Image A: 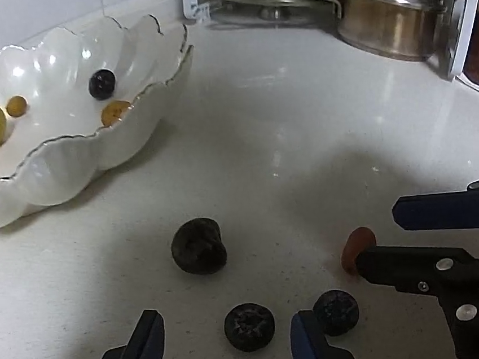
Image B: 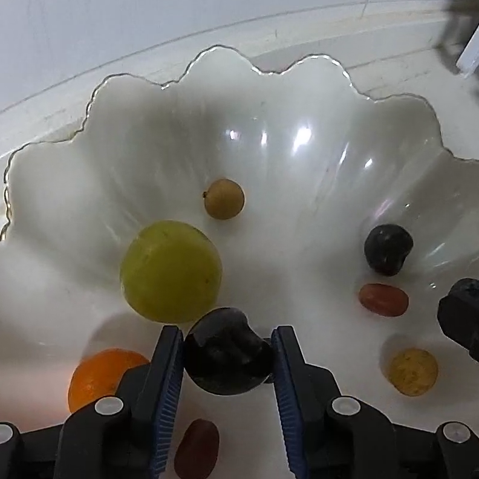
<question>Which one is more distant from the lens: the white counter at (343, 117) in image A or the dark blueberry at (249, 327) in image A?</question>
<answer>The white counter.</answer>
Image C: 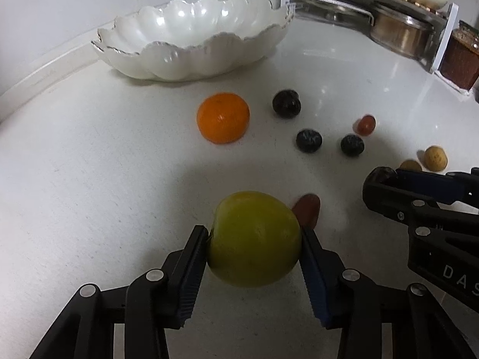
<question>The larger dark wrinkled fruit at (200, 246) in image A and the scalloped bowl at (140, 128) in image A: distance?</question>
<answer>8.2 cm.</answer>
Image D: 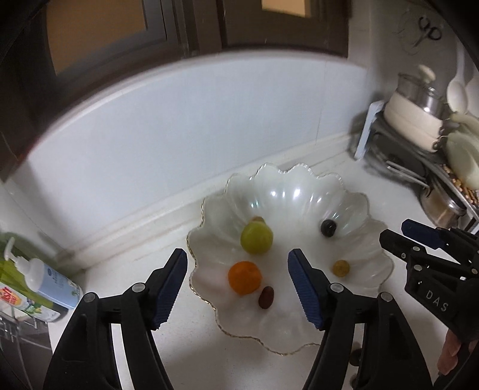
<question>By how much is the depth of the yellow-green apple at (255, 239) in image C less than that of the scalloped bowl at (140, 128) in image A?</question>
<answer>10.0 cm.</answer>
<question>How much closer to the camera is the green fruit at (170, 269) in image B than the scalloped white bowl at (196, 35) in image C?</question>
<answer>20.0 cm.</answer>
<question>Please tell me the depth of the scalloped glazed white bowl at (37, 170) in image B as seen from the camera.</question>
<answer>15.7 cm.</answer>
